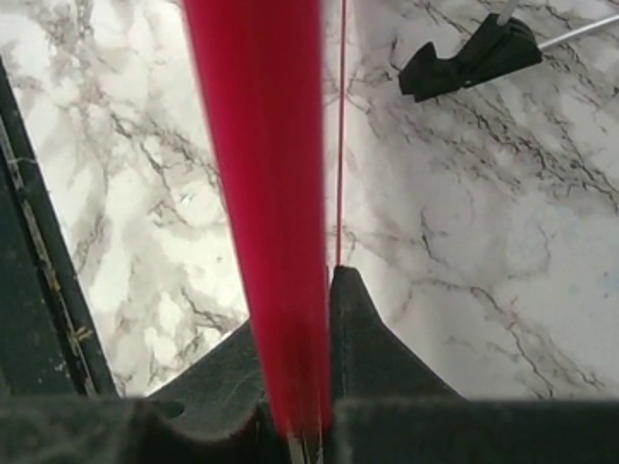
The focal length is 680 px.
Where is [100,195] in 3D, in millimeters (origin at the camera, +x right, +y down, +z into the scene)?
(-136, -25, 448)

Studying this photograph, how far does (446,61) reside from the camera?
35.4 cm

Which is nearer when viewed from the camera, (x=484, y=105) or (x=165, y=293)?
(x=484, y=105)

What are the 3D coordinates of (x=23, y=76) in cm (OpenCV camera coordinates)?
(-22.1, -12.1, 52.8)

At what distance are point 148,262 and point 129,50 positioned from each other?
0.167m

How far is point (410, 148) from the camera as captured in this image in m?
0.359

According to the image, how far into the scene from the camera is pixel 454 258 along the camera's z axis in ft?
1.077

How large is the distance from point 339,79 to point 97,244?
0.184 metres

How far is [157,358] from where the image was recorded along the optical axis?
0.387 metres

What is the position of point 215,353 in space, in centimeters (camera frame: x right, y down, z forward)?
(-1.3, 1.7, 9.8)

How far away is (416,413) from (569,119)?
323mm

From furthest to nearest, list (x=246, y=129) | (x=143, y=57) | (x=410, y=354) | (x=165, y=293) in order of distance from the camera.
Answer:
(x=143, y=57) → (x=165, y=293) → (x=410, y=354) → (x=246, y=129)

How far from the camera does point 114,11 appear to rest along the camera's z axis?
507 millimetres

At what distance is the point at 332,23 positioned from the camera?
0.413 m

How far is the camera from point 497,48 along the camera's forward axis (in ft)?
1.109

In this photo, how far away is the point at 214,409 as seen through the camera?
77mm

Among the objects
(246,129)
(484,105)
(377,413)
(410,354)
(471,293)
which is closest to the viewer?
(377,413)

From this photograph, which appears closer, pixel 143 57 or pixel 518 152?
pixel 518 152

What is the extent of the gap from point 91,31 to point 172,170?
0.160 meters

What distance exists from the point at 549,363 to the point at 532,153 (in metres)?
0.103

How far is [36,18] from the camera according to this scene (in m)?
0.546

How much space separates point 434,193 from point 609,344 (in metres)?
0.112

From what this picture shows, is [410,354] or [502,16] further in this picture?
[502,16]
